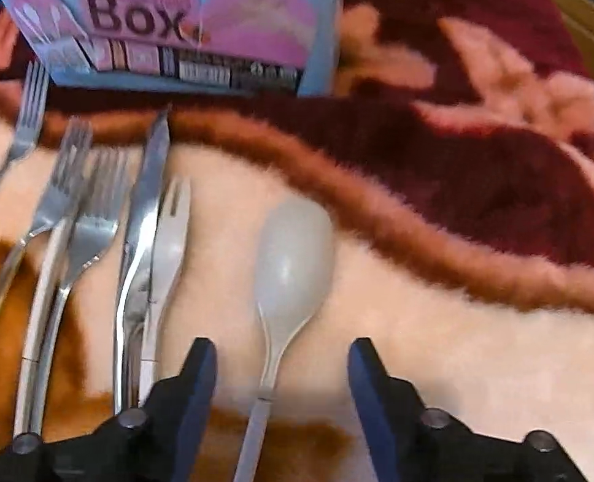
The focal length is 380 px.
> Is there a grey spoon in this image? Return JSON.
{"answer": true}
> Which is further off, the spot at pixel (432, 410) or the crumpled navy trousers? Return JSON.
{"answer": null}
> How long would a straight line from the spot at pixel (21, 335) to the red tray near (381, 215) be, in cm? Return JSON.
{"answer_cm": null}
